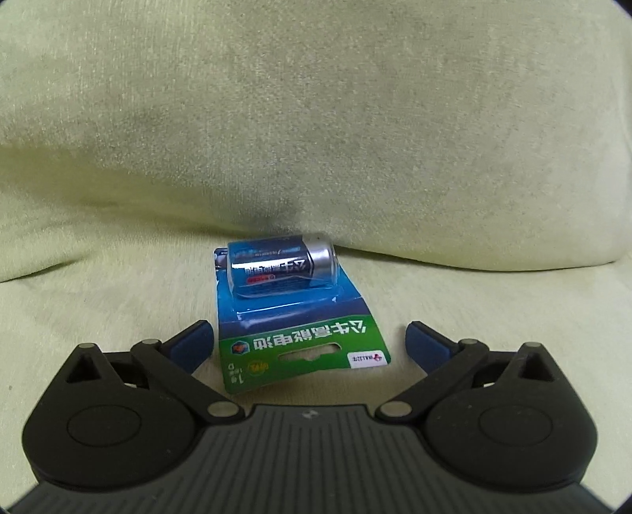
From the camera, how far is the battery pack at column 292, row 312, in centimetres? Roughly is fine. I'd say 13 cm.
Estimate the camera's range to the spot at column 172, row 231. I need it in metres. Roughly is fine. It's roughly 0.16 m from the lens.
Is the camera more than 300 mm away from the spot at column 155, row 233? No.
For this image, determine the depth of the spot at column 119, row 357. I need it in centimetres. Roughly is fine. It's roughly 7 cm from the lens.
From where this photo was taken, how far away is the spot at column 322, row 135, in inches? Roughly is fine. I'd say 5 in.
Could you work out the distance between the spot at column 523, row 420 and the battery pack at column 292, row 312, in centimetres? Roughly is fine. I get 11 cm.
